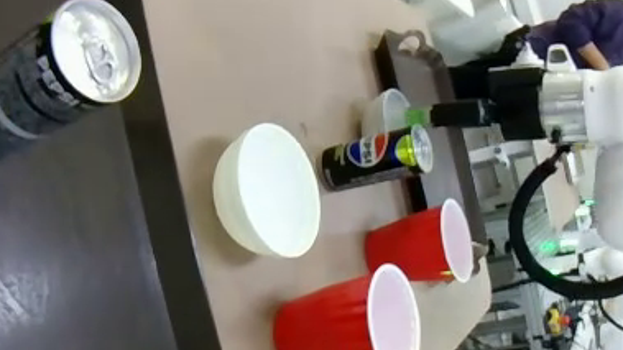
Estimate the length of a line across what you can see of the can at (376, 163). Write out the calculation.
True size ≈ 5.0 cm
Opposite edges: (370, 136), (381, 181)
Size in the image = √((381 - 370)² + (181 - 136)²) = 46 px
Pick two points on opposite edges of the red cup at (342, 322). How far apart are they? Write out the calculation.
True size ≈ 12.9 cm
Opposite edges: (275, 322), (419, 322)
Size in the image = 419 - 275 = 144 px
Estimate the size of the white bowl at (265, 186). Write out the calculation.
True size ≈ 10.8 cm
Opposite edges: (267, 124), (267, 255)
Size in the image = 255 - 124 = 131 px
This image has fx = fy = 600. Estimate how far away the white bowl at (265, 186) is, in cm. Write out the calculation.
Distance from the camera = focal length × true size / size in the image = 600 × 10.8 / 131 = 49.5 cm
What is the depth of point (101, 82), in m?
0.24
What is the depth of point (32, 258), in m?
0.32
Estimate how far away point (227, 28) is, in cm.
53.6
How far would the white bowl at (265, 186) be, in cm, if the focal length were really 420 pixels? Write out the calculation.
Distance from the camera = focal length × true size / size in the image = 420 × 10.8 / 131 = 34.6 cm
